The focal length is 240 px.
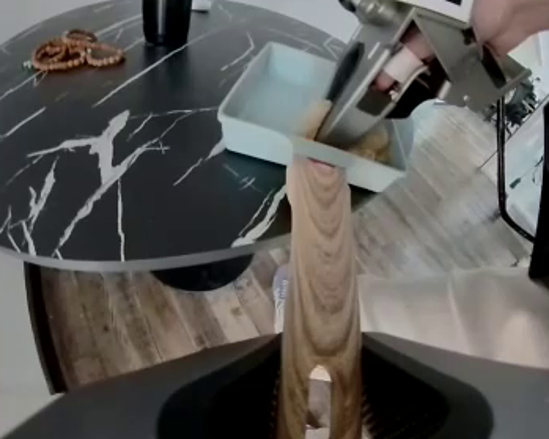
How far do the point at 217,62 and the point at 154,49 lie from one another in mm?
98

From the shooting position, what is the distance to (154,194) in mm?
164

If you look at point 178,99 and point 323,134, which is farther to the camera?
point 178,99

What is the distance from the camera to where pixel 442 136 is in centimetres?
188.5

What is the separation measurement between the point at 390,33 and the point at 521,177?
2611mm

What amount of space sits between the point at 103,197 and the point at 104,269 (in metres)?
0.052

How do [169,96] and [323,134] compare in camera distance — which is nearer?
[323,134]

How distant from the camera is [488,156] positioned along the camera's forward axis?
192.5 centimetres

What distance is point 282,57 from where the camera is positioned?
283 mm

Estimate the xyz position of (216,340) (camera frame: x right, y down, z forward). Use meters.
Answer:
(-0.197, 0.391, 0.731)

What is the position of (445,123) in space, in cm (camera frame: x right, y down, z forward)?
(184.8, -107.8, 207.8)

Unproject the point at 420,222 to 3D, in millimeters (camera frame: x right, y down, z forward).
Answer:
(838, 20, 1205)

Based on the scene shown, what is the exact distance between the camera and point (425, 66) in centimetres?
12.0

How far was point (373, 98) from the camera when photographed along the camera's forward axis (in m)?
0.140

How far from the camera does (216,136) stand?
20.8cm

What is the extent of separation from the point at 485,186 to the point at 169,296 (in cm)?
240.5

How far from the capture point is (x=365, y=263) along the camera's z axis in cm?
100.9

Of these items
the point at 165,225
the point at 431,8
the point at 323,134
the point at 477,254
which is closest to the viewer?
the point at 431,8

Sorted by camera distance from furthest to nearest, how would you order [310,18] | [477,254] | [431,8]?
[477,254], [310,18], [431,8]

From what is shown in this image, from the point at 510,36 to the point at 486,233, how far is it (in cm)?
178.9

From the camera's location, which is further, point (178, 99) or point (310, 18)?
point (310, 18)

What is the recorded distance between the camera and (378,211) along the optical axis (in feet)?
3.906

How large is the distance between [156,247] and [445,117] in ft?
10.294
